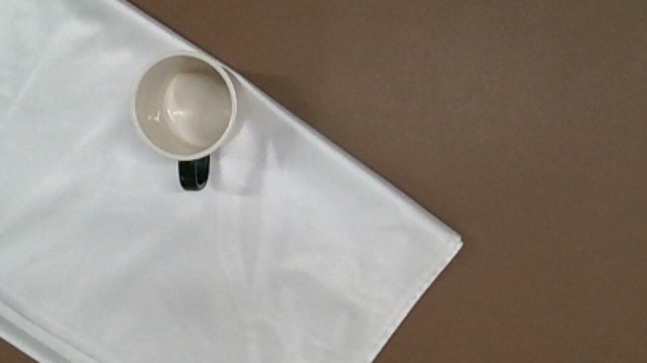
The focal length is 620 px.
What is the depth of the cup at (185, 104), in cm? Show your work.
Physical span ≈ 10.5 cm
Edge pixels: (161, 154), (209, 58)
Span in the image = √((209 − 161)² + (154 − 58)²) = 107 px
Distance = focal length × physical span / span in the image = 620 × 10.5 / 107 = 60.8 cm
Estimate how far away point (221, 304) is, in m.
0.634
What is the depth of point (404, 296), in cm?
63.3
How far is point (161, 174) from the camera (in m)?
0.625
